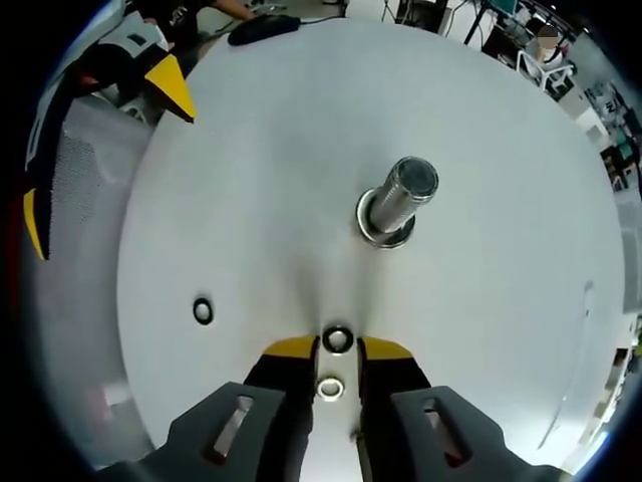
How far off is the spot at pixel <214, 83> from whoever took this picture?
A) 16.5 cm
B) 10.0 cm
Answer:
A
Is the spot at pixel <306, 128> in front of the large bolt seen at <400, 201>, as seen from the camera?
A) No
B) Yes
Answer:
A
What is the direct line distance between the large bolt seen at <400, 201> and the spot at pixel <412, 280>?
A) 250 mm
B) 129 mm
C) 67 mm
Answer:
C
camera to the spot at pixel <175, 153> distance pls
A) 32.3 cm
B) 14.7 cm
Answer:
B
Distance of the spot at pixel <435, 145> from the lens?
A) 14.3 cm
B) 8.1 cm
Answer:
A
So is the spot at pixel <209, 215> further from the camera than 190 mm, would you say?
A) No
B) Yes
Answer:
A
